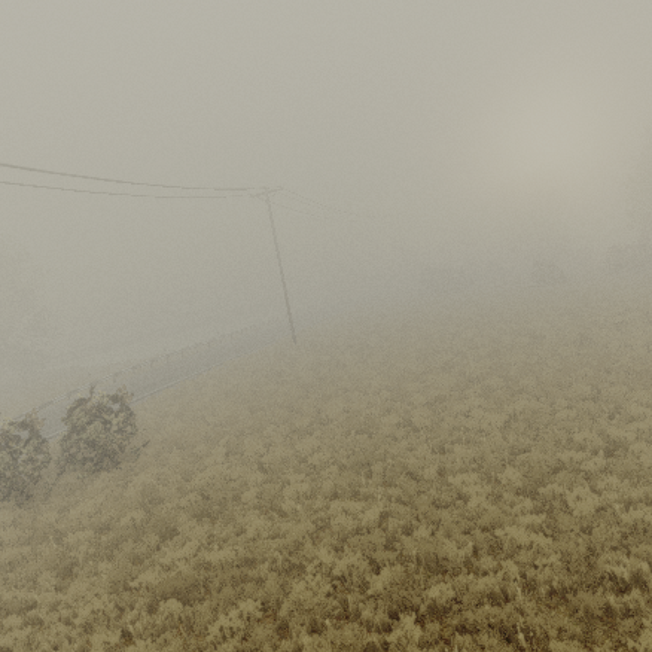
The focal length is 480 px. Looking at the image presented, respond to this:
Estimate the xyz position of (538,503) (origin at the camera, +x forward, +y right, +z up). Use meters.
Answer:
(9.31, 4.29, -3.62)

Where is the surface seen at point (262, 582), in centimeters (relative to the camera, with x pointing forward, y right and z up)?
(835, -112, -461)

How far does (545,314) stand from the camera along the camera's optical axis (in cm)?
2906

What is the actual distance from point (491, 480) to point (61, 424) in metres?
22.4

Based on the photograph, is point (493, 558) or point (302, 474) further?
point (302, 474)

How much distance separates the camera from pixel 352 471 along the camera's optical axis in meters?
12.9

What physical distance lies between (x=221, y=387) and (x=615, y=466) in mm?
19361

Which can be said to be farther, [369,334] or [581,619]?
[369,334]

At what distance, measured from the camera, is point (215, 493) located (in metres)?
11.9

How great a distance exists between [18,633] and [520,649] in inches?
327

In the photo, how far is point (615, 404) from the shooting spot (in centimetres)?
1334

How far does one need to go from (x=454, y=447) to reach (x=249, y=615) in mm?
7121

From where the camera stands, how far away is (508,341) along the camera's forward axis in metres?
24.1

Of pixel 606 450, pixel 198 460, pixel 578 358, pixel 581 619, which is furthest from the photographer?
pixel 578 358

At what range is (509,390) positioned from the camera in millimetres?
16284

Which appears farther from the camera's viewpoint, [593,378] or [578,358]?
[578,358]

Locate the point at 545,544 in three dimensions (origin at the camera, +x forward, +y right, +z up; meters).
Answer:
(7.74, 3.71, -3.70)

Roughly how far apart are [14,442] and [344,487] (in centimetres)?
1163

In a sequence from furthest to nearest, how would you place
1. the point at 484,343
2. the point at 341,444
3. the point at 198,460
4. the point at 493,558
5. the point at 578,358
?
the point at 484,343
the point at 578,358
the point at 198,460
the point at 341,444
the point at 493,558

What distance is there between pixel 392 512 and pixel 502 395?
6.85 m

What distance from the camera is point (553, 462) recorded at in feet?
35.1
